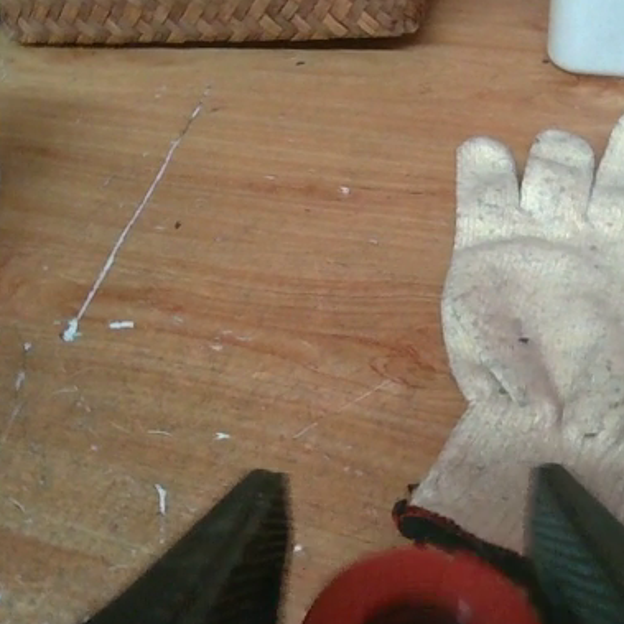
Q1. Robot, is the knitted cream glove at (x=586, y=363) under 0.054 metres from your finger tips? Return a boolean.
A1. false

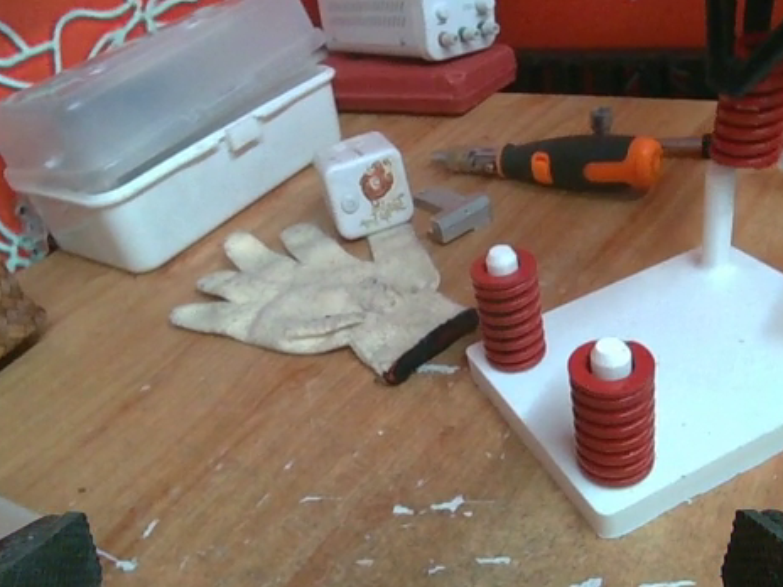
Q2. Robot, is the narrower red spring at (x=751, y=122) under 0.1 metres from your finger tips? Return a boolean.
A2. false

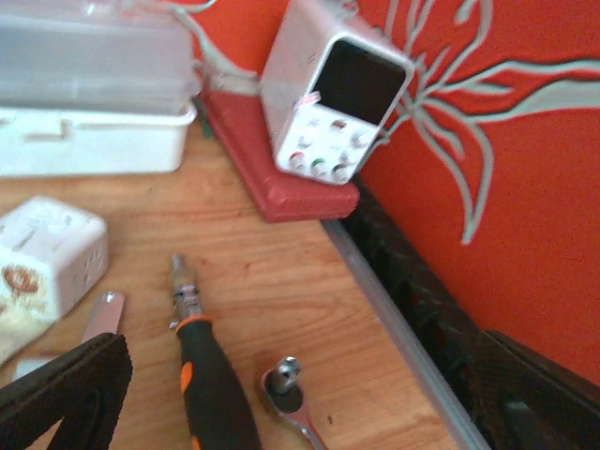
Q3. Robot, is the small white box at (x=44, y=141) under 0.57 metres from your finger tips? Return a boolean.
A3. true

